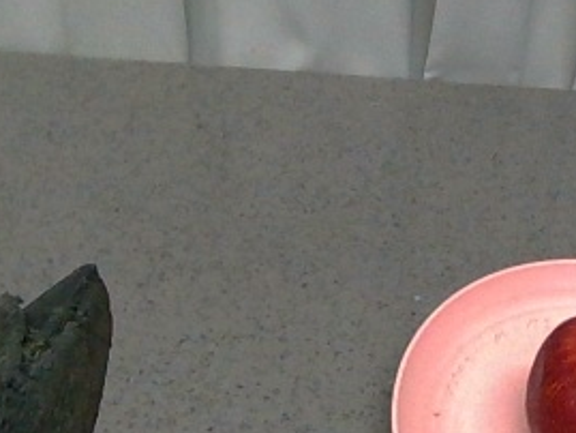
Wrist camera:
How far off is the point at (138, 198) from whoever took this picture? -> About 59.1 cm.
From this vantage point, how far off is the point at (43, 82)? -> About 71.3 cm.
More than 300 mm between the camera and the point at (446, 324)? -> Yes.
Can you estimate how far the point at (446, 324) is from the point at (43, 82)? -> About 41.6 cm.
